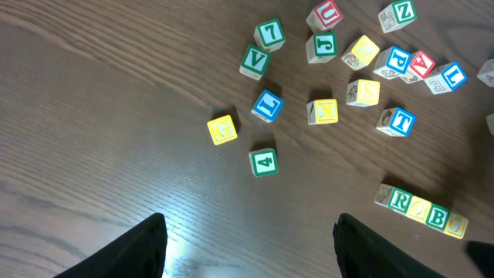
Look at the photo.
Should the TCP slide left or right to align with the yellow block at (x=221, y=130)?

left

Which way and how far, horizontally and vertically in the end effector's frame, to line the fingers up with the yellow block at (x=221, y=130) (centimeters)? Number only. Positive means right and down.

[-3.3, 5.4]

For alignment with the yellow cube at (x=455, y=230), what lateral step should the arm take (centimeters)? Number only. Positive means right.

28.5

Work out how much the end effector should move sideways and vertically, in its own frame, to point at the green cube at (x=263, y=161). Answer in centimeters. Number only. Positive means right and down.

[1.9, 9.0]

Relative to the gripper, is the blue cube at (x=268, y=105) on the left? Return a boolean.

False

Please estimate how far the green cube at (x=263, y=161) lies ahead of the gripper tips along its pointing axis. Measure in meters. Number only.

0.200

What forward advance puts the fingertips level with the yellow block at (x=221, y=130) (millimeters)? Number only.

211

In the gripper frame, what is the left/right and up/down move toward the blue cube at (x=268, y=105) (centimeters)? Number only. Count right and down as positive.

[2.4, 2.8]

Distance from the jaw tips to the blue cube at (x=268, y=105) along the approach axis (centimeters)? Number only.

23.0

